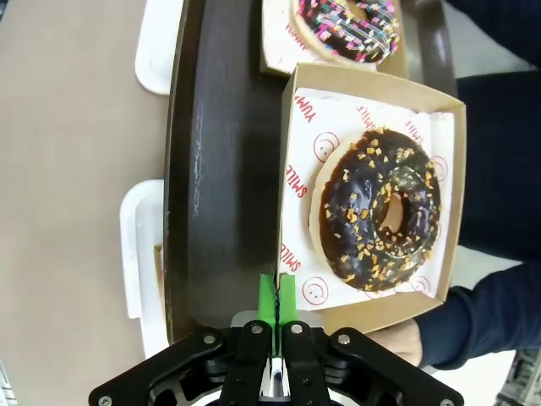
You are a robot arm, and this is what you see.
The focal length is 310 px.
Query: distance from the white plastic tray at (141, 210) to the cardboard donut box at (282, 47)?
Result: 267 mm
